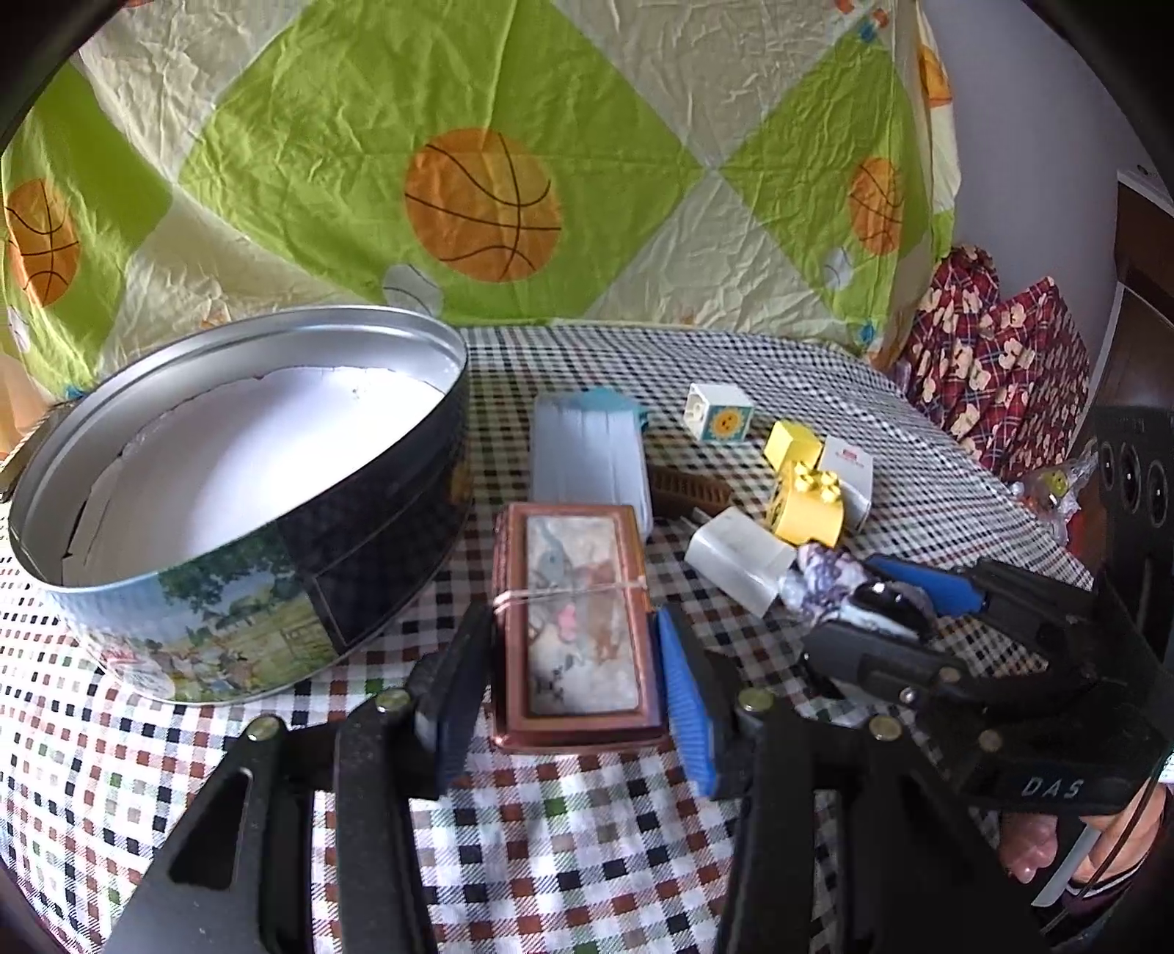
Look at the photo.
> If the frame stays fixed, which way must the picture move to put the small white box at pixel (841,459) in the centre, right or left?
left
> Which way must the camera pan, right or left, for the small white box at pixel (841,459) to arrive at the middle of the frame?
right
